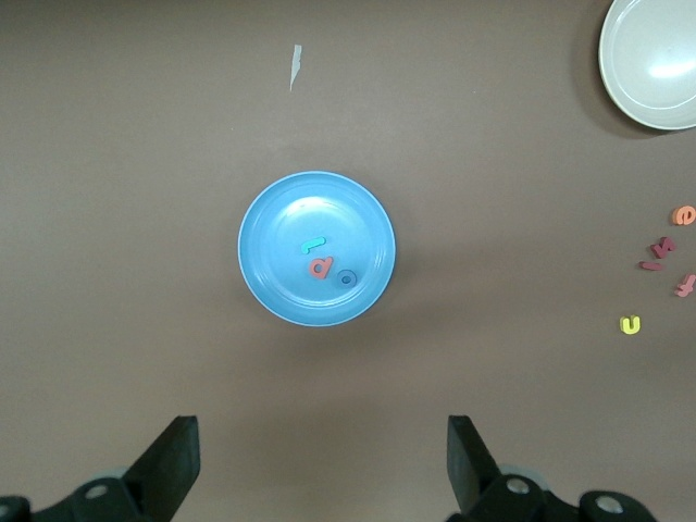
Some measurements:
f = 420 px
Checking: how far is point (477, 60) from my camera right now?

51.9 centimeters

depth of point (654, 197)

55.2 centimeters

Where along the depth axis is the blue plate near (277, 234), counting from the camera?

54.5 centimeters

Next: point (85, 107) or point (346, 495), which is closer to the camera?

point (85, 107)

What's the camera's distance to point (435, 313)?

57.3 centimeters

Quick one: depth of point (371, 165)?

53.8 centimeters

